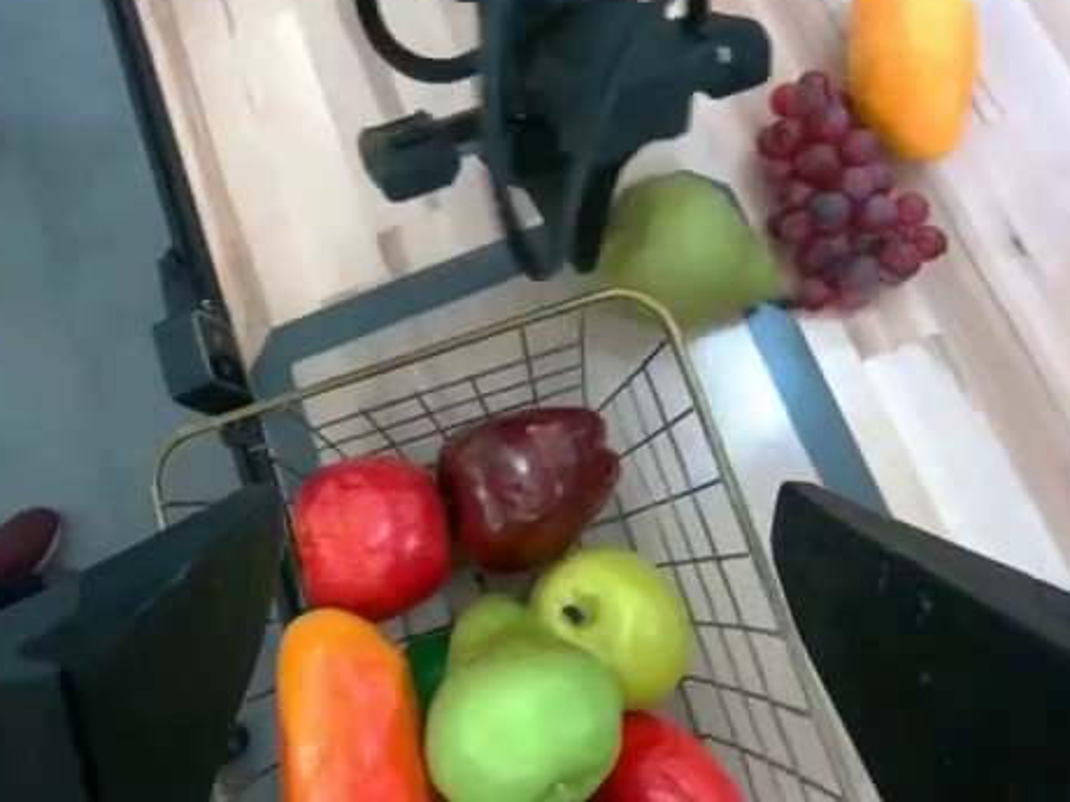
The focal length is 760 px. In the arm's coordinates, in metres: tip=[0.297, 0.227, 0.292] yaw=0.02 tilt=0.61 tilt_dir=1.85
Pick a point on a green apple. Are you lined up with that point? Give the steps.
Green apple: pixel (603, 603)
Going straight down, the gripper lands at: (567, 546)
Offset right in the picture ≈ 0.016 m
Offset up in the picture ≈ -0.024 m
Picture right, in the arm's axes = (cos(yaw), sin(yaw)) = (cos(0.02), sin(0.02)) = (1.000, 0.020)
Picture up, in the arm's axes = (-sin(yaw), cos(yaw)) = (-0.020, 1.000)
Move = offset right × picture right + offset up × picture up = 0.016 × (1.000, 0.020) + (-0.024) × (-0.020, 1.000) = (0.016, -0.024) m
Target = tip + move = (0.297, 0.227) + (0.016, -0.024) = (0.313, 0.203) m
Length of the move = √(0.016² + (-0.024)²) = 0.029 m
Lined up (within 0.02 m)? 0.029 ≥ 0.02, so no
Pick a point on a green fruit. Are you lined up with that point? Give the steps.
Green fruit: pixel (687, 254)
Going straight down, the gripper lands at: (567, 546)
Offset right in the picture ≈ 0.060 m
Offset up in the picture ≈ 0.134 m
Picture right, in the arm's axes = (cos(yaw), sin(yaw)) = (cos(0.02), sin(0.02)) = (1.000, 0.020)
Picture up, in the arm's axes = (-sin(yaw), cos(yaw)) = (-0.020, 1.000)
Move = offset right × picture right + offset up × picture up = 0.060 × (1.000, 0.020) + 0.134 × (-0.020, 1.000) = (0.057, 0.135) m
Target = tip + move = (0.297, 0.227) + (0.057, 0.135) = (0.354, 0.362) m
Length of the move = √(0.057² + 0.135²) = 0.147 m
Lined up (within 0.02 m)? 0.147 ≥ 0.02, so no
